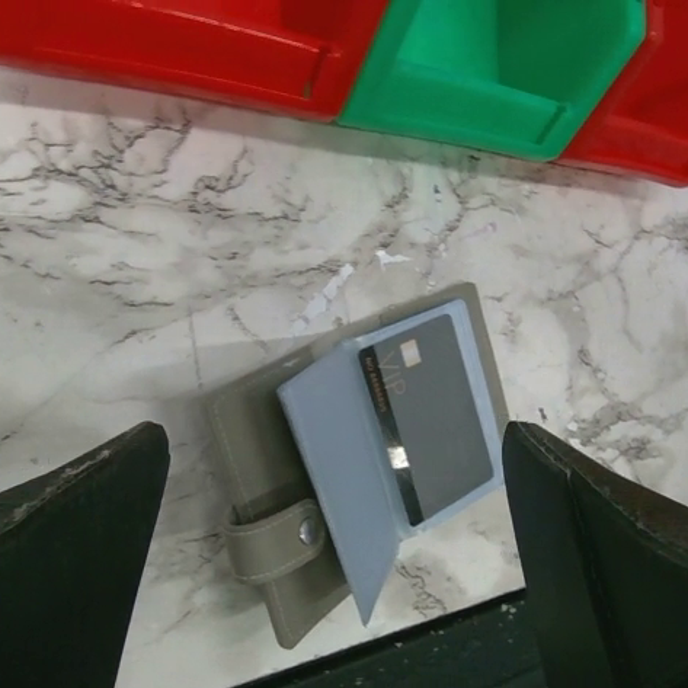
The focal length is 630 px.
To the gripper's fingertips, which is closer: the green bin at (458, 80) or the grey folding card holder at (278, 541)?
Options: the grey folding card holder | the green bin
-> the grey folding card holder
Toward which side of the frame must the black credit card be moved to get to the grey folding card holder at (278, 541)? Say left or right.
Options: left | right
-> left
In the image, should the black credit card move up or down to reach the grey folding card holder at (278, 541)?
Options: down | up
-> down
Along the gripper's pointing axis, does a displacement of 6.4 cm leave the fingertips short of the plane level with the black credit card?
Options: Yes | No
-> Yes
